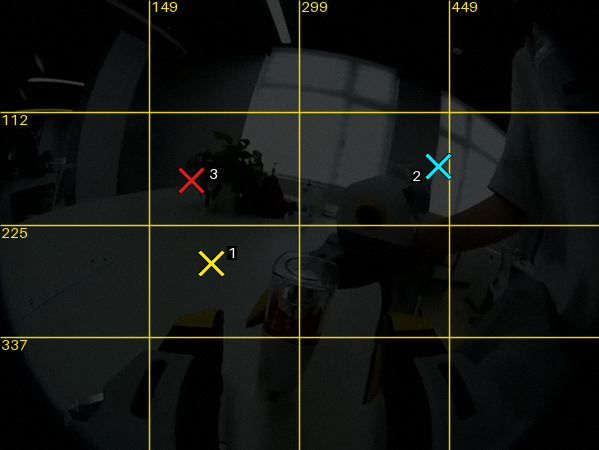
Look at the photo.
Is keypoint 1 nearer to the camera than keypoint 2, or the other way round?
keypoint 1
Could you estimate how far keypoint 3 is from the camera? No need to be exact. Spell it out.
two hundred twenty-nine centimetres
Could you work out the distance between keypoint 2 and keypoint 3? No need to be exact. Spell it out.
three hundred twenty-nine centimetres
